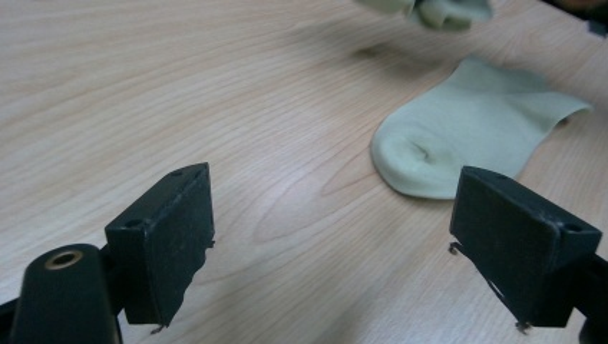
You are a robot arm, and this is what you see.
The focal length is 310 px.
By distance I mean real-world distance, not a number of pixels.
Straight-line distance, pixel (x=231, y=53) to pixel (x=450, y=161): 15.4 centimeters.
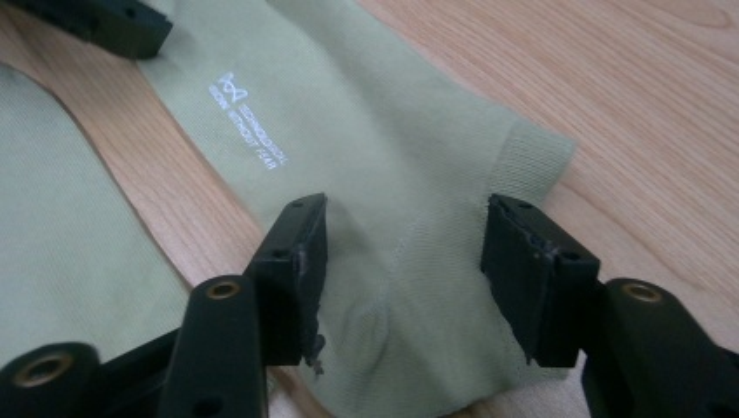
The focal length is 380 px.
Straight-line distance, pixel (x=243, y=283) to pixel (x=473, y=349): 5.3 centimeters.
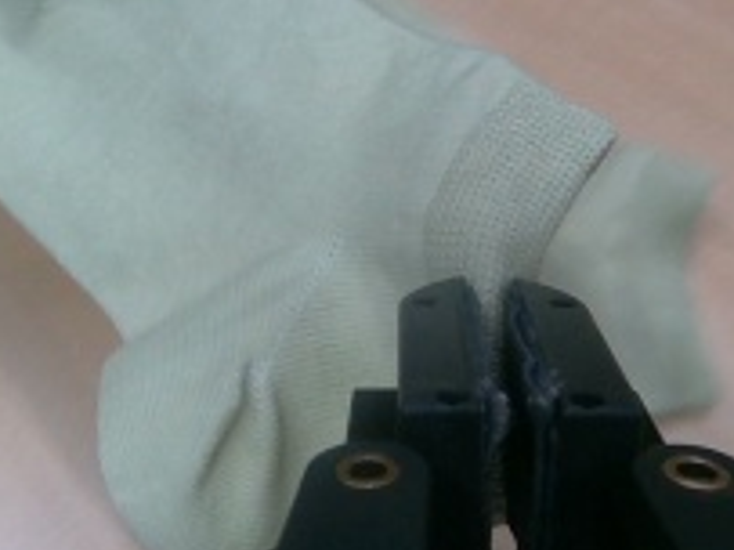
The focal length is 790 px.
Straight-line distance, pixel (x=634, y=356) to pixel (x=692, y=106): 9.1 centimeters.
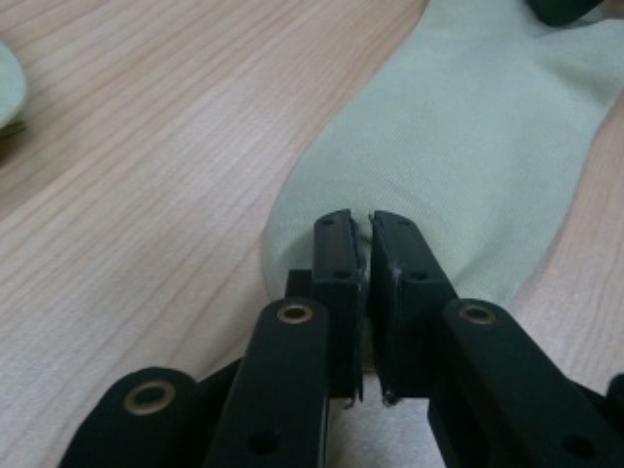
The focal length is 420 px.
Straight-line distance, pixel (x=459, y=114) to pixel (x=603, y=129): 5.8 centimeters.
